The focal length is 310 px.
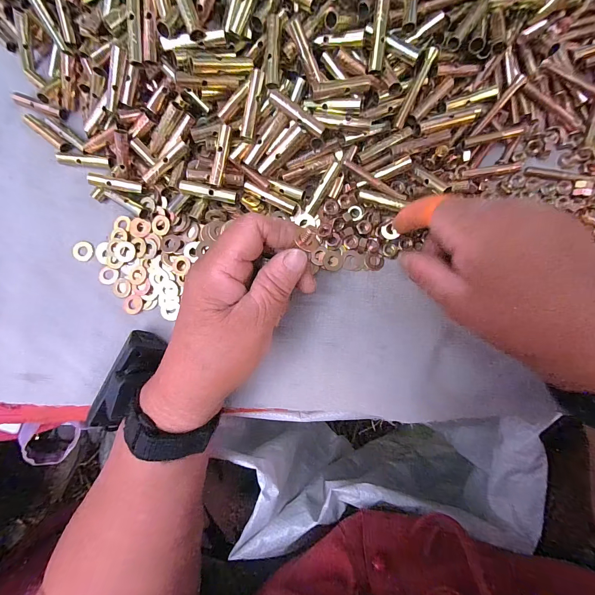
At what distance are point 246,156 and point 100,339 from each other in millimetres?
185

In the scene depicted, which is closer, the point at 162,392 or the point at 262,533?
the point at 162,392

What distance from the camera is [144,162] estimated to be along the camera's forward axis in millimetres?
249

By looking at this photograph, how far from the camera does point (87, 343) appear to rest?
0.246 m

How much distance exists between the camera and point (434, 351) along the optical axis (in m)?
0.242

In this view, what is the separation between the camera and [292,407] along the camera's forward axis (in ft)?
0.794

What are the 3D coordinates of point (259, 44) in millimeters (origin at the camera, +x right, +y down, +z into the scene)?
(-27, -181, 220)

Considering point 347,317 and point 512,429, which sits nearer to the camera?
point 347,317

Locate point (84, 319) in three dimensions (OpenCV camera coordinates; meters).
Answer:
(-0.173, 0.018, 0.250)

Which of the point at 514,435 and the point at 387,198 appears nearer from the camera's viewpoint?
the point at 387,198

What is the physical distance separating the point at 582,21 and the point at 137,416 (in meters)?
0.436

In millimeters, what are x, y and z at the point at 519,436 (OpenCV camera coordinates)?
(206, 129, 286)

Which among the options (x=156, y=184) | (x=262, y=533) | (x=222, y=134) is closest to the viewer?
(x=222, y=134)

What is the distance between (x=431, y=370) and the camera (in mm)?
242

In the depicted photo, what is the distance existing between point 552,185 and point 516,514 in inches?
11.63

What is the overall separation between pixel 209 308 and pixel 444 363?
7.32 inches

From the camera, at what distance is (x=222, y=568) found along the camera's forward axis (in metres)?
0.271

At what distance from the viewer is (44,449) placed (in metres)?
0.368

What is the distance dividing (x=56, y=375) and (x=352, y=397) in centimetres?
23.5

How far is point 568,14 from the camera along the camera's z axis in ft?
0.777

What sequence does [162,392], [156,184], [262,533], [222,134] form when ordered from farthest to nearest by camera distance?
[262,533] → [156,184] → [222,134] → [162,392]

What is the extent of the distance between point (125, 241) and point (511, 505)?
0.422 meters

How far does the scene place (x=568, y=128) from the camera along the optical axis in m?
0.252
